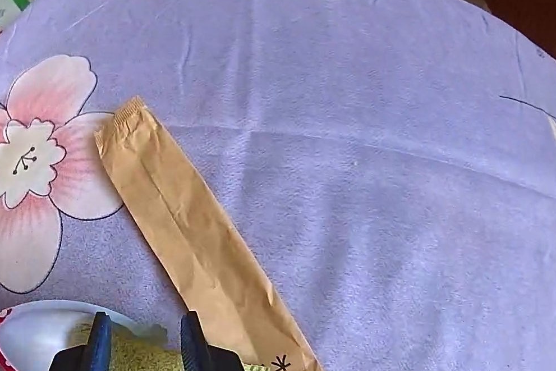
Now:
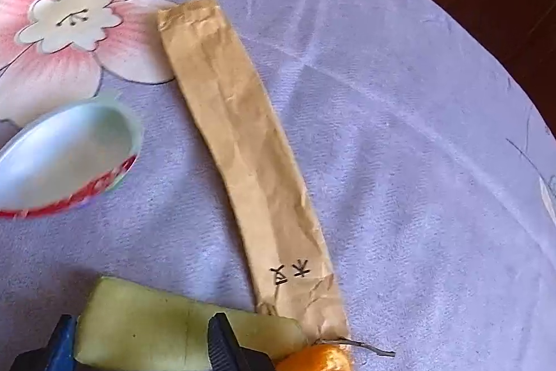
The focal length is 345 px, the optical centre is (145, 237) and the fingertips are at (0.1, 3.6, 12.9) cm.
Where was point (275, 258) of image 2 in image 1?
[253, 359]
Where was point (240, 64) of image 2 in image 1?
[180, 168]
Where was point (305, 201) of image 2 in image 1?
[273, 298]
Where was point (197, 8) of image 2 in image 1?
[126, 117]
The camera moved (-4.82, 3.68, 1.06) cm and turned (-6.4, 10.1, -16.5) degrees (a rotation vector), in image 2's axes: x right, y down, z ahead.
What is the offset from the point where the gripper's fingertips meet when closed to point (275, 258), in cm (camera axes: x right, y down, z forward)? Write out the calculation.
Same point in image 1: (253, 359)
Lens distortion: significant, but it mostly cancels in the depth
Without the rotation = (253, 359) rotated by (6.4, -10.1, 16.5) degrees = (156, 330)
Parallax in x = 156 − 275 = -119 px
Pixels from centre = 156 − 145 = 11 px
Depth = (focal length × move right − pixels from centre × move ahead) ÷ parallax = (345 × (-4.82) − 11 × 1.06) ÷ (-119) = (-1662.9 − 11.66) ÷ (-119) = -1674.56 ÷ (-119) = 14.1 cm
Right of the camera ≈ 5.6 cm
Down from the camera ≈ 0.9 cm
Offset = (right, down, depth) − fingertips = (5.6, 0.9, 14.1) − (0.1, 3.6, 12.9) = (5.5, -2.7, 1.2) cm
Between the fingers? no
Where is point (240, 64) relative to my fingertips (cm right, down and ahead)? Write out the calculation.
Same point in image 1: (180, 168)
Lens distortion: too large to triangulate
Depth ≈ 15.1 cm
Right of the camera ≈ 4.7 cm
Down from the camera ≈ -8.6 cm
Offset = (right, down, depth) − fingertips = (4.7, -8.6, 15.1) − (0.1, 3.6, 12.9) = (4.6, -12.2, 2.2) cm
Between the fingers? no
